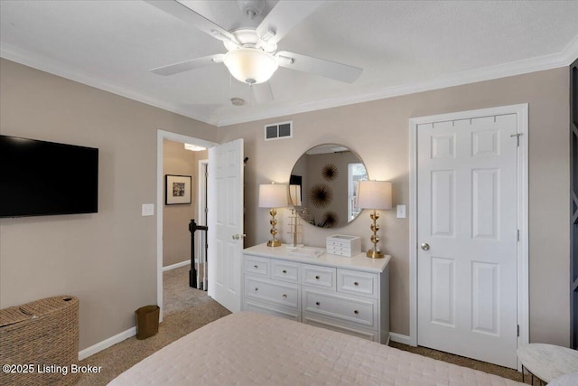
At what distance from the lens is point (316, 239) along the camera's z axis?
3.06 meters

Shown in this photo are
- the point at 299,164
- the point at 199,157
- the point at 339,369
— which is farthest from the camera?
the point at 199,157

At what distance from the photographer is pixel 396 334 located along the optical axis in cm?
260

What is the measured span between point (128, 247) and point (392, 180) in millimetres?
2753

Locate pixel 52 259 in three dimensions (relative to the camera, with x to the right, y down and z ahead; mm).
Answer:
(-1927, 545, 2178)

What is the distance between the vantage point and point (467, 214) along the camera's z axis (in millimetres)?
2340

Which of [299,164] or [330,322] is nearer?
[330,322]

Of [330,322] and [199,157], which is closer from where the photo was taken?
[330,322]

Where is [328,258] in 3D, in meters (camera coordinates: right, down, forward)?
(0.37, 0.62, 2.54)

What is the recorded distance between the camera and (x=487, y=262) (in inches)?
89.1

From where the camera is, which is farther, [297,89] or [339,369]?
[297,89]

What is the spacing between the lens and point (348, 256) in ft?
8.42

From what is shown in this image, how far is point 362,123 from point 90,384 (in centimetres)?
325

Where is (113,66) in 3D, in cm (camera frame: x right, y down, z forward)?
(-146, -105, 221)

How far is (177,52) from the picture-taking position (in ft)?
6.56

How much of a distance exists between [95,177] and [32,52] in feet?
3.29

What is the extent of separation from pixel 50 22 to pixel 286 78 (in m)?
1.65

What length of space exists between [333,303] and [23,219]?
8.37 ft

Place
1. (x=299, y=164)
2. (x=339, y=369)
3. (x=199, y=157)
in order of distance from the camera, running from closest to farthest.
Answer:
(x=339, y=369), (x=299, y=164), (x=199, y=157)

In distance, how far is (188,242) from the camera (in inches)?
211

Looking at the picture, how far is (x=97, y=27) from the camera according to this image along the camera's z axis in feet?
5.57

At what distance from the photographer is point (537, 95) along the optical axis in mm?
2119

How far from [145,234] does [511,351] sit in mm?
3540
